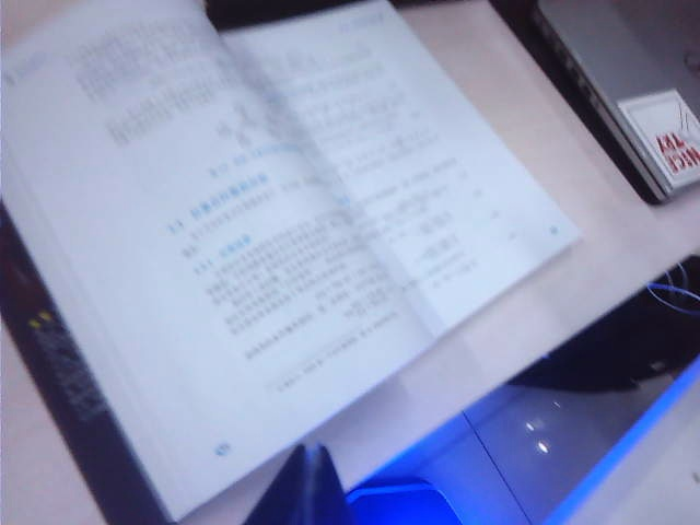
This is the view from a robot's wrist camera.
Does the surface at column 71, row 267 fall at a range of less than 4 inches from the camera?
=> Nope
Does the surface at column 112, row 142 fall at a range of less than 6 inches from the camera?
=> Nope
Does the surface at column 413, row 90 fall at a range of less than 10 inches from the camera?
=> Nope
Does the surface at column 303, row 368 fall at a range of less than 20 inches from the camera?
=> Yep
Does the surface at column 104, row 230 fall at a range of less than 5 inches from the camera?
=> Nope
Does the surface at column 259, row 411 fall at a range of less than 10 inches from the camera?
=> Yep
